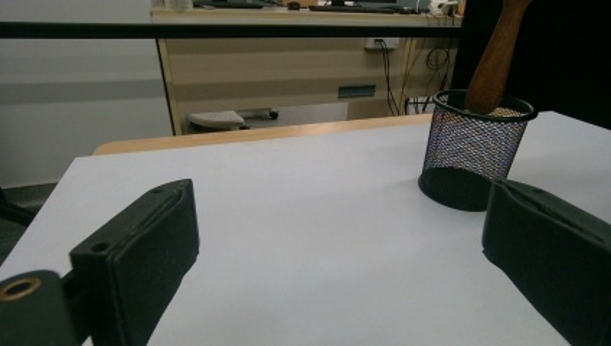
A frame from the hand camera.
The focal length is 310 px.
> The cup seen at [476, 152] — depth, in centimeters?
Around 27.8 cm
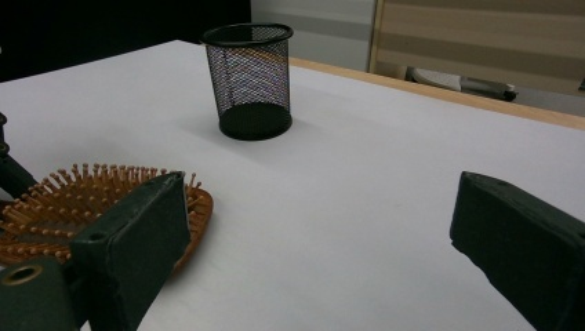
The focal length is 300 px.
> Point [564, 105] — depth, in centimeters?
Around 164.7 cm
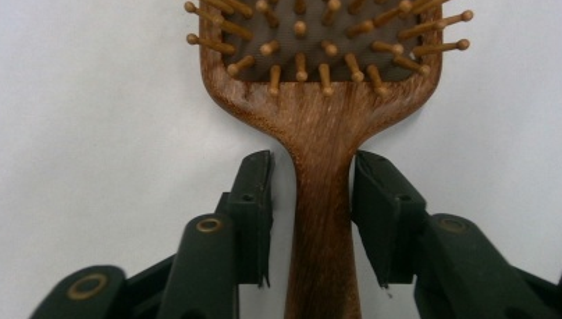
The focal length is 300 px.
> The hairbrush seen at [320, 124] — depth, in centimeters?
Around 8.5 cm
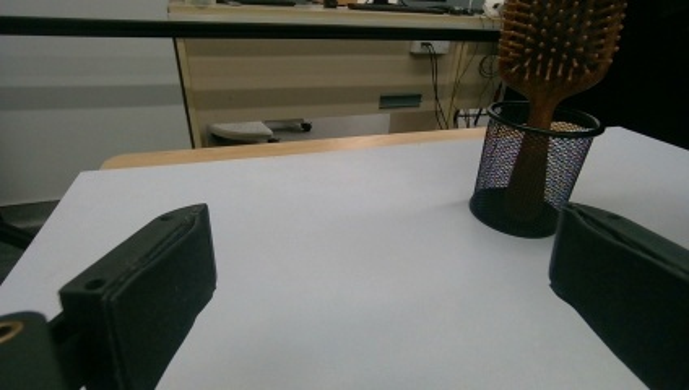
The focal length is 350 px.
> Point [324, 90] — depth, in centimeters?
Around 147.9 cm
